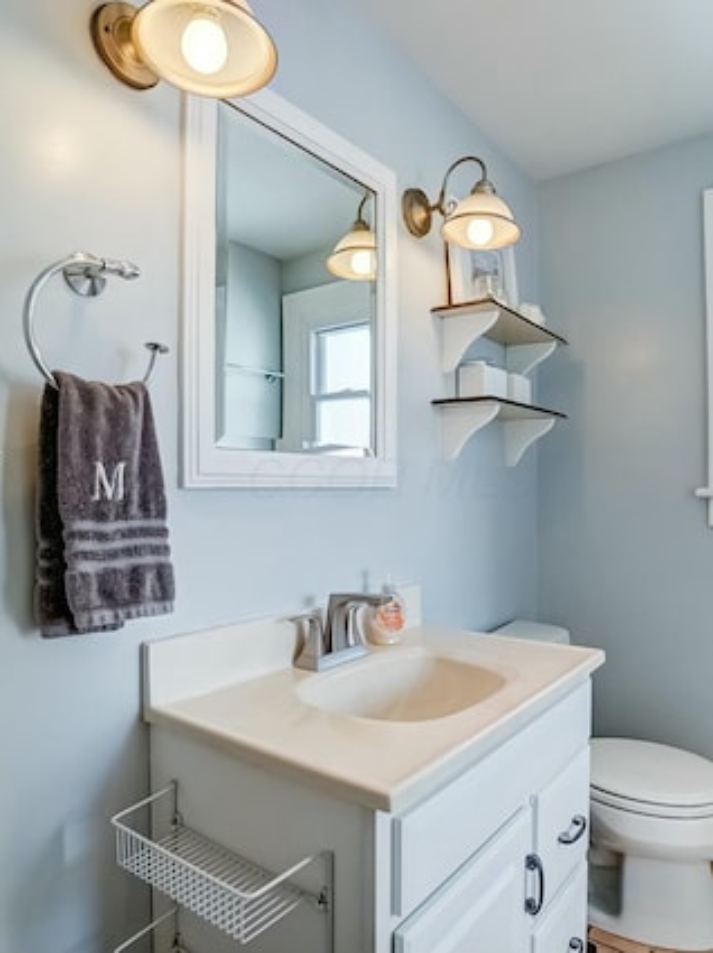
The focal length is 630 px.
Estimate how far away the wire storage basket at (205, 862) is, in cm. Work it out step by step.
Edges: (117, 861), (332, 861)
True span ≈ 31.2 cm
Apparent span = 332 - 117 = 215 px
Depth = focal length * true span / apparent span = 630 * 31.2 / 215 = 91.4 cm
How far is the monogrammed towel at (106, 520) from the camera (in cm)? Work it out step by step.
Edges: (99, 381), (97, 633)
True span ≈ 36.3 cm
Apparent span = sqrt((99 - 97)^2 + (633 - 381)^2) = 252 px
Depth = focal length * true span / apparent span = 630 * 36.3 / 252 = 90.8 cm
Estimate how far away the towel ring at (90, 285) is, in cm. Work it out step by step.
Edges: (26, 347), (169, 347)
True span ≈ 21.8 cm
Apparent span = 169 - 26 = 143 px
Depth = focal length * true span / apparent span = 630 * 21.8 / 143 = 96.0 cm
